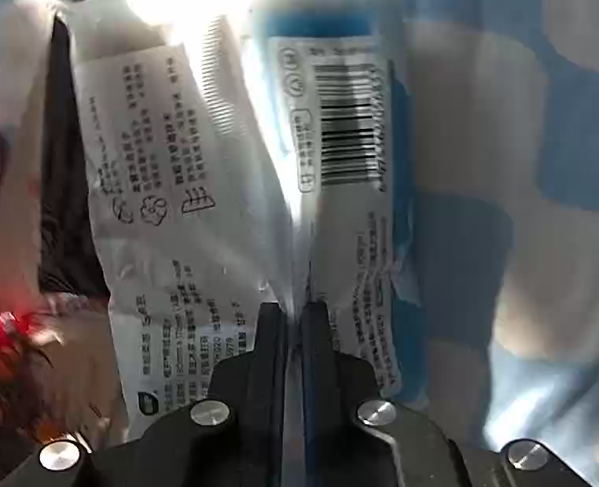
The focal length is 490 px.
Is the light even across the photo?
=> No, there is bright glare near the top while other areas are in shadow.
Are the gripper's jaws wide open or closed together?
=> They are closed together, or nearly so, pinching the plastic packet.
Depth of the spot at <0, 353> minus depth of the spot at <158, 2>?
=> 2.7 centimeters.
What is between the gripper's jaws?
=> The plastic packet
Estimate how far from the lens the barcode near <349, 123> is.
=> 11.2 centimeters.
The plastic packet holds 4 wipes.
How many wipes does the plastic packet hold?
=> The plastic packet holds 4 wipes.
